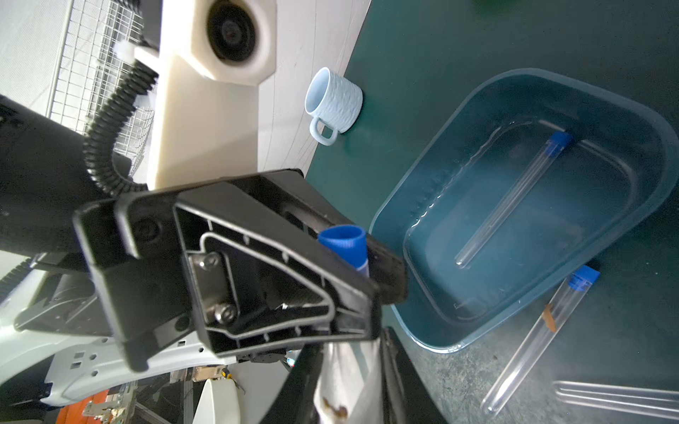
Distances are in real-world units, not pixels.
Input: How far is the spot at pixel (x=470, y=394) to the spot at pixel (x=579, y=342)?
Output: ~11.0 cm
Input: Does the spot at pixel (x=470, y=394) lie beyond 10 cm of the camera?
Output: yes
Input: Not the pixel distance, the real one: how far is the spot at pixel (x=227, y=198) from the spot at pixel (x=168, y=249)?
Output: ~3.2 cm
Input: How much distance separates the camera from the spot at pixel (x=579, y=342)?
Output: ~19.4 cm
Input: From the camera's point of view, is the spot at pixel (x=192, y=243) or the spot at pixel (x=591, y=127) farther away?
Output: the spot at pixel (x=591, y=127)
Input: Say whether the spot at pixel (x=409, y=266) is located less than 52 cm from the camera that shot this.
Output: yes
Input: distance the spot at pixel (x=192, y=243) and the spot at pixel (x=409, y=266)
Output: ~26.9 cm
